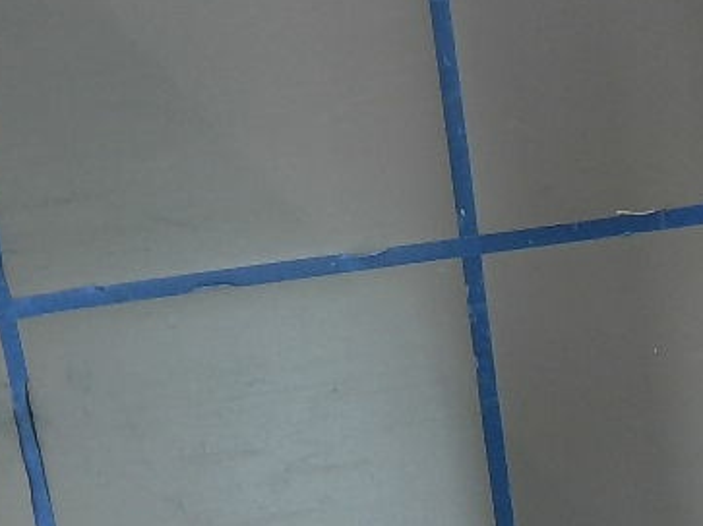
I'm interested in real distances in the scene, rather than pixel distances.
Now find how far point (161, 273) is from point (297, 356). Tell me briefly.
Between point (297, 356) and point (161, 273), the distance is 80mm.
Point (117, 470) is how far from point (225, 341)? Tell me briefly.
The 3D distance between point (225, 341) and point (117, 470) comes to 91mm.
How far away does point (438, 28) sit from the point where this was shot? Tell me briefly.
From the viewpoint of this photo, point (438, 28) is 447mm away.
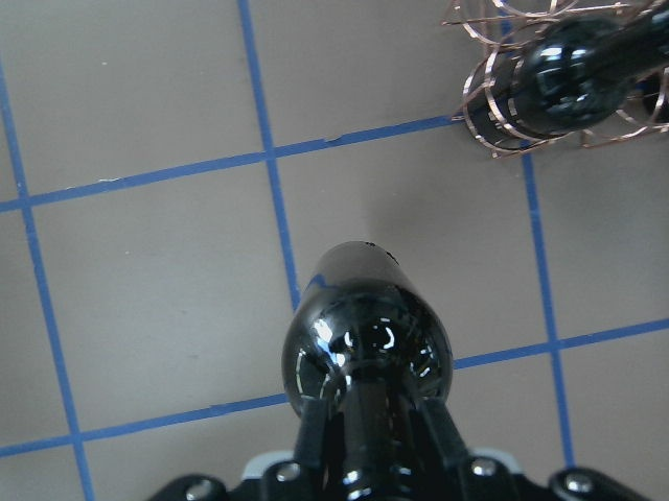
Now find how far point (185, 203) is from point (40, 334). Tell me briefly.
Between point (40, 334) and point (185, 203), the distance is 195mm.
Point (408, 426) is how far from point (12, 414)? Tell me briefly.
The 3D distance between point (12, 414) and point (408, 426) comes to 501mm.
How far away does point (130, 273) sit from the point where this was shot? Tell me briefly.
From the viewpoint of this photo, point (130, 273) is 471mm away.
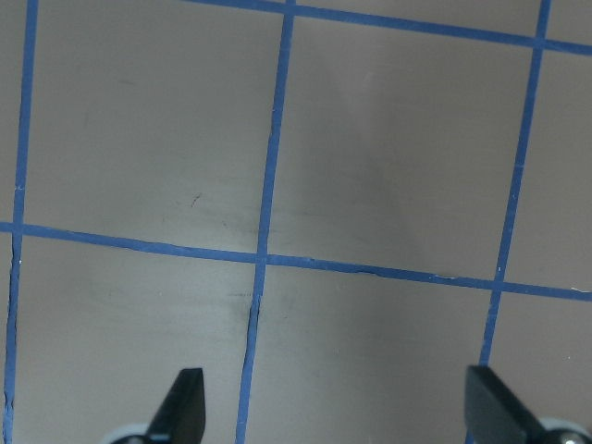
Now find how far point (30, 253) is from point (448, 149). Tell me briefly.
Between point (448, 149) and point (30, 253), the distance is 424mm.
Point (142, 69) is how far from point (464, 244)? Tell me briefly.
The 3D distance between point (464, 244) and point (142, 69) comes to 357mm.
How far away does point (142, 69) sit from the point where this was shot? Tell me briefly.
From the viewpoint of this photo, point (142, 69) is 406mm away.
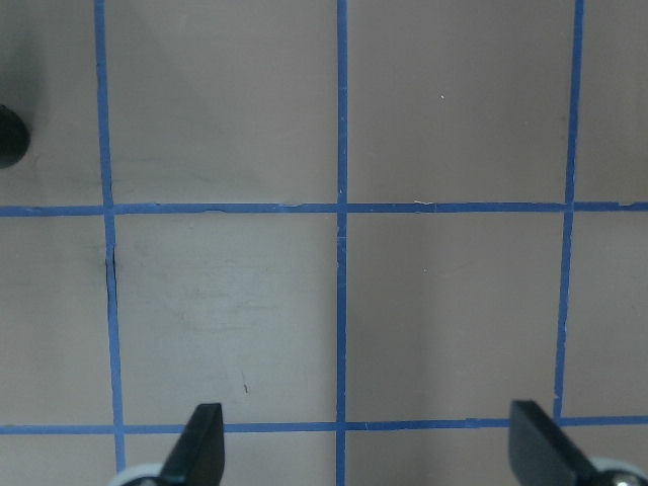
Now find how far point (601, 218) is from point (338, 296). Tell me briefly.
Between point (338, 296) and point (601, 218), the distance is 292mm.
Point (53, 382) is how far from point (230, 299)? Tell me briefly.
The 3D distance between point (230, 299) and point (53, 382) comes to 210mm.
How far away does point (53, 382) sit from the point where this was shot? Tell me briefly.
From the viewpoint of this photo, point (53, 382) is 498mm away.
